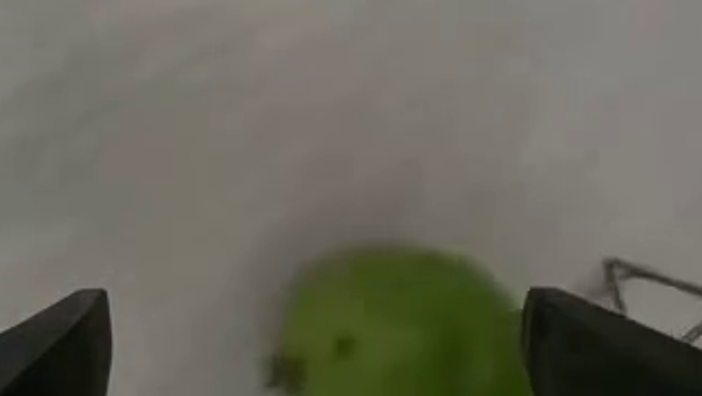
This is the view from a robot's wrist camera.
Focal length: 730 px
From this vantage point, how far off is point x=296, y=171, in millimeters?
Point x=296, y=171 sits about 149 mm away.

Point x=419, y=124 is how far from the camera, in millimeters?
About 161 mm.

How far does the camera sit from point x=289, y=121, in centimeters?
It's roughly 14.5 cm from the lens.

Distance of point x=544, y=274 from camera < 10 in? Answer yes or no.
Yes.

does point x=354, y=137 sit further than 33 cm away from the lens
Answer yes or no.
No.

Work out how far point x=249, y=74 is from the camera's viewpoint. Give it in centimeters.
I'd estimate 13.8 cm.

